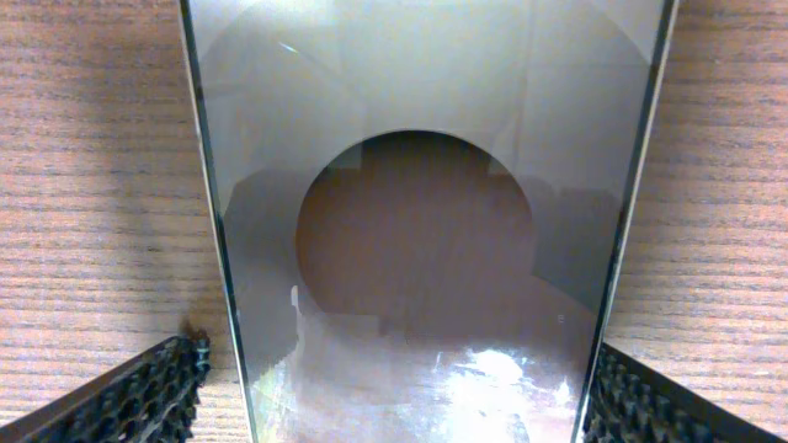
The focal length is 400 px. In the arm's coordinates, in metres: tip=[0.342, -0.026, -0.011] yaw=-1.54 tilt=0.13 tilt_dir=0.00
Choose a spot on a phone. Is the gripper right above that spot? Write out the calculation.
Phone: pixel (422, 127)
Where the gripper would land: (393, 363)
Error right in the picture ≈ 0.005 m
Error up in the picture ≈ 0.056 m
Picture right, in the arm's axes = (cos(yaw), sin(yaw)) = (cos(-1.54), sin(-1.54)) = (0.031, -1.000)
Picture up, in the arm's axes = (-sin(yaw), cos(yaw)) = (1.000, 0.031)
Move = error right · picture right + error up · picture up = 0.005 · (0.031, -1.000) + 0.056 · (1.000, 0.031) = (0.056, -0.003) m
Goal = tip + move = (0.342, -0.026) + (0.056, -0.003) = (0.398, -0.029) m
Length of the move = √(0.056² + (-0.003)²) = 0.056 m
Lined up (within 0.02 m)? 0.056 ≥ 0.02, so no
